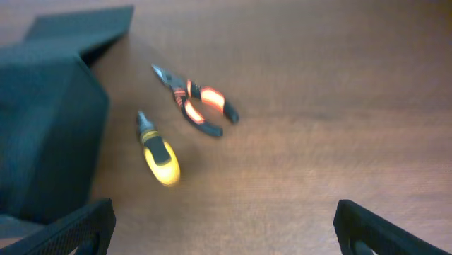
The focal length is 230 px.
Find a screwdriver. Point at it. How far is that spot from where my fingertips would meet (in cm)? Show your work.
Where the fingertips would meet: pixel (223, 211), depth ≈ 9.5 cm
Screwdriver: pixel (159, 153), depth ≈ 25.1 cm
Forward = object depth − fingertip depth = 25.1 − 9.5 = 15.6 cm
Right of the fingertips ≈ -7.1 cm
Down from the fingertips ≈ -0.6 cm
Distance = √(forward² + right² + down²) = √(15.6² + (-7.1)² + (-0.6)²) = 17.2 cm
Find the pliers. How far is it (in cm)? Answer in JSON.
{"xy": [186, 89], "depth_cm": 32.0}
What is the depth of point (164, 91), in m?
0.34
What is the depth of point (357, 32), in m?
0.38
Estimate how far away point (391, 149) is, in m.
0.27
